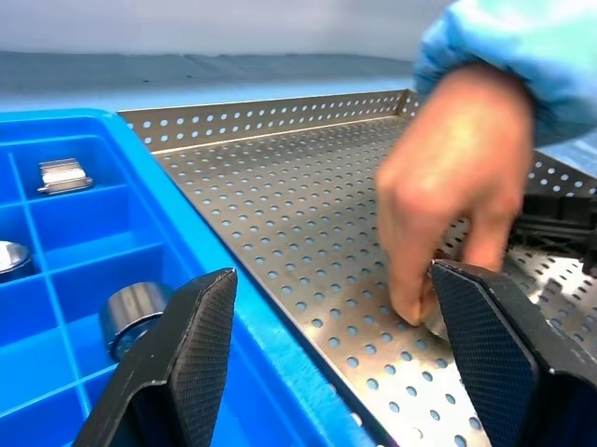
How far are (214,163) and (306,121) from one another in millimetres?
152

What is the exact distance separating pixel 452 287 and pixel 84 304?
0.172 m

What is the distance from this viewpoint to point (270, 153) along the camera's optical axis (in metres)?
0.376

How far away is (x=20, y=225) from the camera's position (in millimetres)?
195

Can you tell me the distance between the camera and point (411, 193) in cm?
18.4

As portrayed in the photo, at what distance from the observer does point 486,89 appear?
0.185 meters

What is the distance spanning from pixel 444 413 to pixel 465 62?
0.188 meters

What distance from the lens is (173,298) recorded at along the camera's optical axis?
83 mm

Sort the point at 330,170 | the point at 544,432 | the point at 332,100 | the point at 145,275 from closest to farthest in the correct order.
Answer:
the point at 544,432 → the point at 145,275 → the point at 330,170 → the point at 332,100

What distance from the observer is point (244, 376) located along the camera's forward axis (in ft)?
0.490

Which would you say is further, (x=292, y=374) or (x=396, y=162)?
(x=396, y=162)

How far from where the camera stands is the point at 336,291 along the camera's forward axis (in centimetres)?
23.8

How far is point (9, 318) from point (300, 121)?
34.8cm

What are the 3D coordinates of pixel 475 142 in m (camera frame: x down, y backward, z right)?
(-0.042, -0.180, 0.086)

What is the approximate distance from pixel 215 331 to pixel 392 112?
0.521 meters

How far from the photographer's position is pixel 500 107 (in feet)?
0.593

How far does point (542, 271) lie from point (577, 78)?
0.600 feet

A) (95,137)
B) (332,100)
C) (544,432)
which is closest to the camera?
(544,432)

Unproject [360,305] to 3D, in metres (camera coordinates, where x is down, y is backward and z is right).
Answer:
(0.050, -0.232, 0.038)

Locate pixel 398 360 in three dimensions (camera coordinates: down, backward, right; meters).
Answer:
(0.076, -0.206, 0.056)

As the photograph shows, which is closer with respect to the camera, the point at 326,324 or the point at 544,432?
the point at 544,432

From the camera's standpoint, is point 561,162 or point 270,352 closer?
point 270,352

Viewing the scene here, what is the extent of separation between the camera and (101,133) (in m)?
0.250
